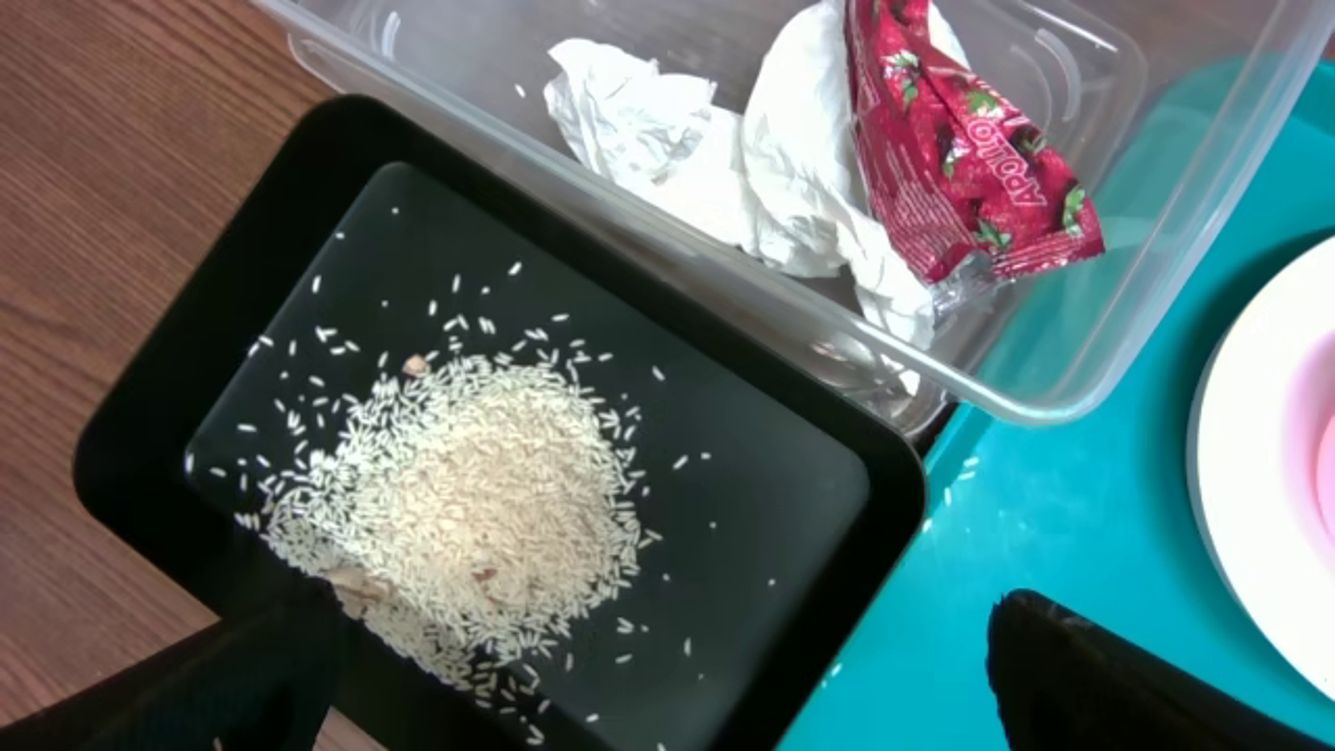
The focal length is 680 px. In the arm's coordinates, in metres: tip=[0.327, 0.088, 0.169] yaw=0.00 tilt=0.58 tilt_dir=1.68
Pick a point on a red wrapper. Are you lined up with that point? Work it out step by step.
Red wrapper: at (975, 190)
Spot straight below the gripper: (697, 516)
Gap right in the image ≈ 0.087 m
Gap up in the image ≈ 0.106 m
Image right, in the arm's axes = (cos(yaw), sin(yaw)) = (cos(0.00), sin(0.00)) = (1.000, 0.000)
Image up, in the arm's axes = (-sin(yaw), cos(yaw)) = (0.000, 1.000)
Move = gap right × image right + gap up × image up = 0.087 × (1.000, 0.000) + 0.106 × (0.000, 1.000) = (0.087, 0.106) m
Target = tip + move = (0.327, 0.088) + (0.087, 0.106) = (0.414, 0.194) m
Length of the move = √(0.087² + 0.106²) = 0.137 m
Lined up (within 0.02 m)? 0.137 ≥ 0.02, so no
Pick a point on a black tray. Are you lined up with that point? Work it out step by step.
Black tray: at (355, 147)
Spot straight below the gripper: (697, 516)
Gap right in the image ≈ -0.141 m
Gap up in the image ≈ 0.148 m
Image right, in the arm's axes = (cos(yaw), sin(yaw)) = (cos(0.00), sin(0.00)) = (1.000, 0.000)
Image up, in the arm's axes = (-sin(yaw), cos(yaw)) = (0.000, 1.000)
Move = gap right × image right + gap up × image up = -0.141 × (1.000, 0.000) + 0.148 × (0.000, 1.000) = (-0.141, 0.148) m
Target = tip + move = (0.327, 0.088) + (-0.141, 0.148) = (0.186, 0.236) m
Length of the move = √((-0.141)² + 0.148²) = 0.204 m
Lined up (within 0.02 m)? 0.204 ≥ 0.02, so no
